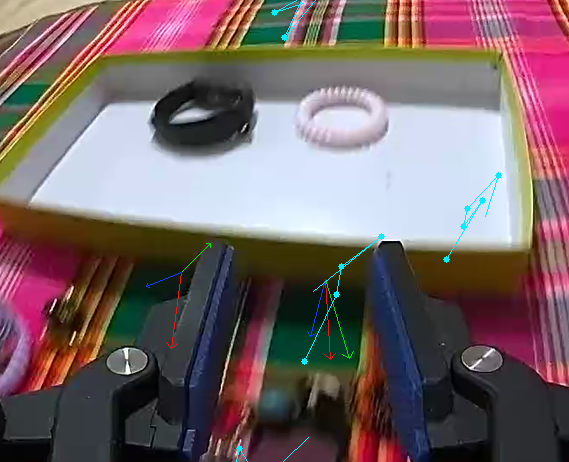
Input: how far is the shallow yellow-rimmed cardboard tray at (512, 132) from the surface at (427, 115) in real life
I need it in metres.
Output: 0.062
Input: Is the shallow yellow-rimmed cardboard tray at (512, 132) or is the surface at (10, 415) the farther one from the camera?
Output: shallow yellow-rimmed cardboard tray at (512, 132)
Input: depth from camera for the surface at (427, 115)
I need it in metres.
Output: 0.305
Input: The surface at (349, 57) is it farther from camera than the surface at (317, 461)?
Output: yes
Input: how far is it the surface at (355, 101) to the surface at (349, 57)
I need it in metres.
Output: 0.028
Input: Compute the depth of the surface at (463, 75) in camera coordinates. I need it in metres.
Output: 0.300
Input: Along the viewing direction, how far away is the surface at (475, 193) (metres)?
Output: 0.259
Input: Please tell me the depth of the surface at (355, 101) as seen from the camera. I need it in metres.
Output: 0.319
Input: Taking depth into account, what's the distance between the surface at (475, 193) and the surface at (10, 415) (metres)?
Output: 0.235
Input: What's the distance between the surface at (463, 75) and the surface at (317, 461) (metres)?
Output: 0.231
